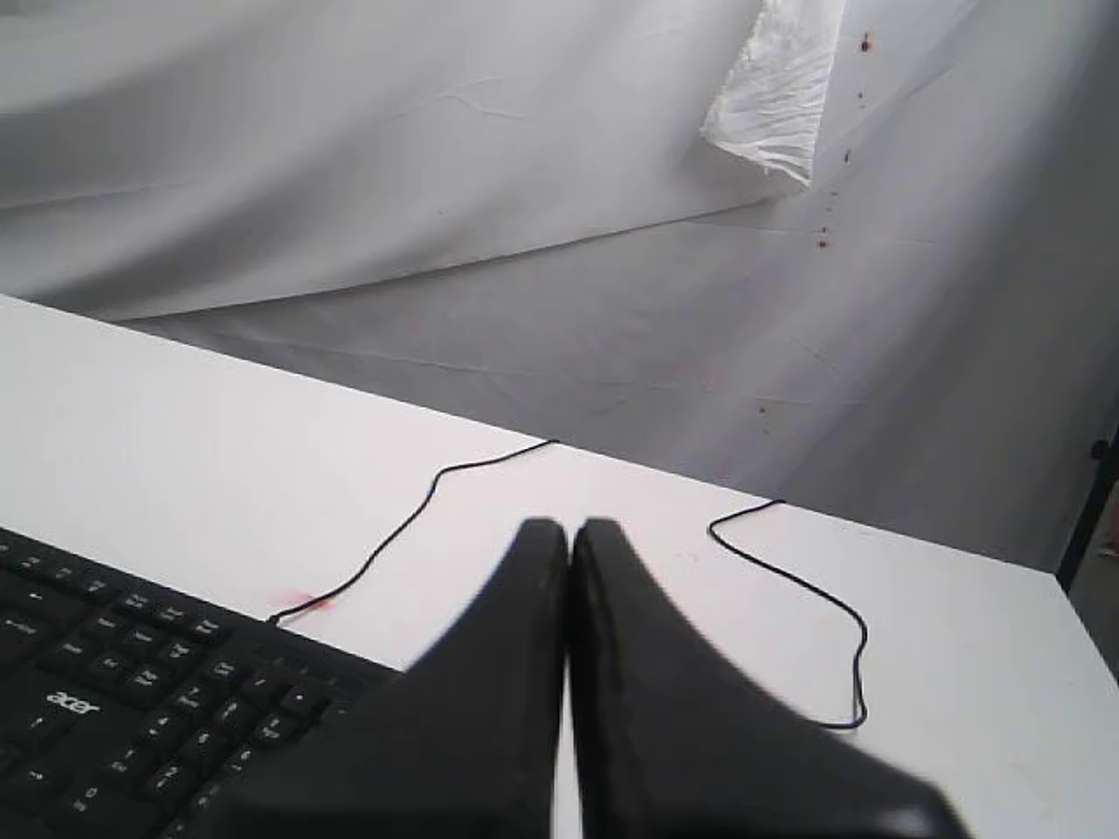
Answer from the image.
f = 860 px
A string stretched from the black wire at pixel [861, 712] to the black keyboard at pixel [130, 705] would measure 359 mm.
